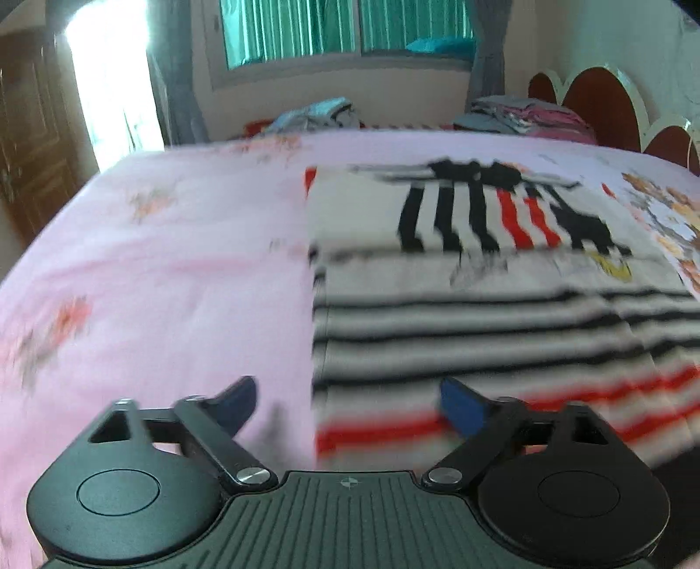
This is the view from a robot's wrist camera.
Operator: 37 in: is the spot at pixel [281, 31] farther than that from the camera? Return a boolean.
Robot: True
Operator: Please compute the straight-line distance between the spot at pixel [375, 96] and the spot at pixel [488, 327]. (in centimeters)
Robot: I get 190.1 cm.
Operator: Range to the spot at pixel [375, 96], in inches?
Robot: Looks like 65.1 in.
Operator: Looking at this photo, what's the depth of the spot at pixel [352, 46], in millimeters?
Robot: Looks like 1525 mm.
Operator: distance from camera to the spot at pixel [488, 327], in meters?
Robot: It's roughly 0.211 m from the lens.
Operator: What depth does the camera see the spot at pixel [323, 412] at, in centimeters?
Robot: The camera is 17.0 cm from the spot at pixel [323, 412].
